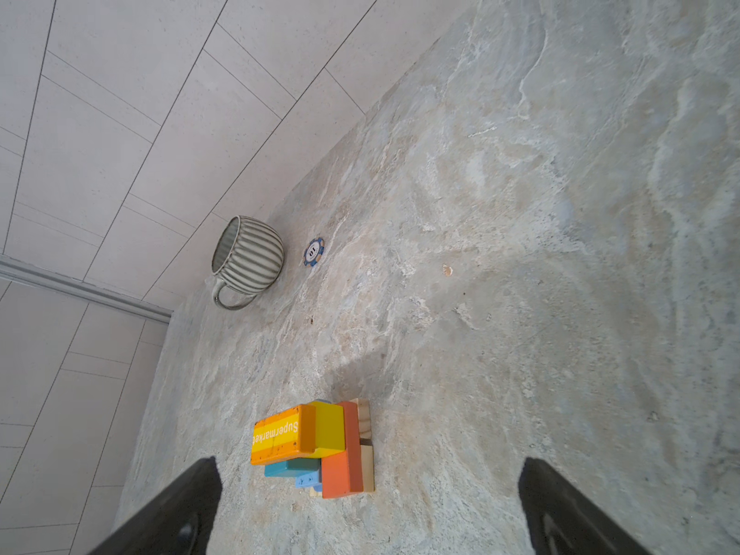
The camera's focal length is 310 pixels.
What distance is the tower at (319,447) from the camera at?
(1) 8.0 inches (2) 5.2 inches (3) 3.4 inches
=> (1)
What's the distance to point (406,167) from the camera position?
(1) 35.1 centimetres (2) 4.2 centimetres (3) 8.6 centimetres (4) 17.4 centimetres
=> (1)
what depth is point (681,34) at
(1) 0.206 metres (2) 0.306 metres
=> (1)
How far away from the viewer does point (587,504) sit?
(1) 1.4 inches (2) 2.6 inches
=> (2)
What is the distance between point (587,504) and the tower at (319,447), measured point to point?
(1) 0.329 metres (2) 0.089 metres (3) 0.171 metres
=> (3)
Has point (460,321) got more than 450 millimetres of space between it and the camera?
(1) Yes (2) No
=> (2)
